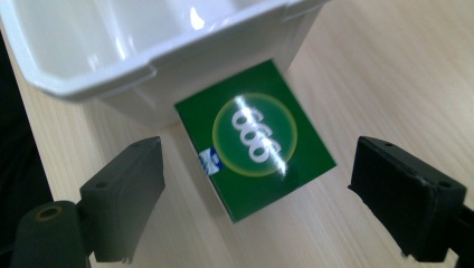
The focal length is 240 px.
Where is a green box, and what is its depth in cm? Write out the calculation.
Position in the image: (264, 154)
Endpoints: (223, 82), (285, 195)
Span in pixels = √((285 − 223)² + (195 − 82)²) = 129 px
Physical span ≈ 8.0 cm
Depth = focal length × physical span / span in pixels = 240 × 8.0 / 129 = 14.9 cm
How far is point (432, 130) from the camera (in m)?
0.22
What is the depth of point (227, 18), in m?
0.11
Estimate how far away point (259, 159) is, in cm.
14.7
